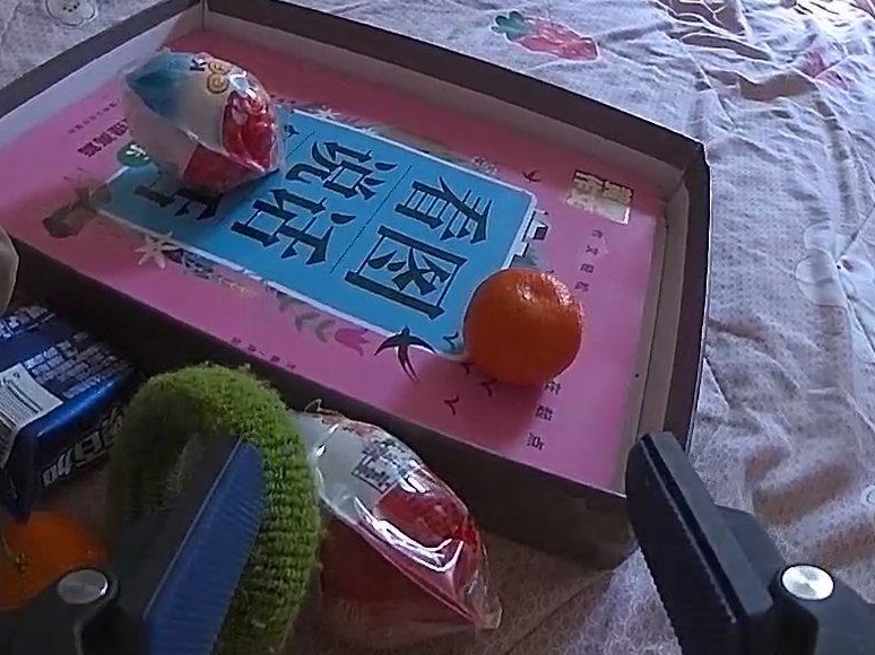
**As a shutter curtain closes across the frame starting from the right, which is hidden last, the snack packet @ [202, 115] or the orange @ [522, 324]?**
the snack packet

**Consider two claims. First: the orange @ [522, 324] is farther from the lens than the red-wrapped snack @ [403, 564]. Second: the red-wrapped snack is farther from the lens than the orange @ [522, 324]. Which one is wrong, the first claim or the second claim?**
the second claim

**In image pixel coordinates, with x growing rightward, does the orange @ [522, 324] have a larger x value than the snack packet @ [202, 115]?**
yes

**Which statement about distance from the camera is false: the red-wrapped snack is nearer or the orange @ [522, 324] is nearer?**
the orange is nearer

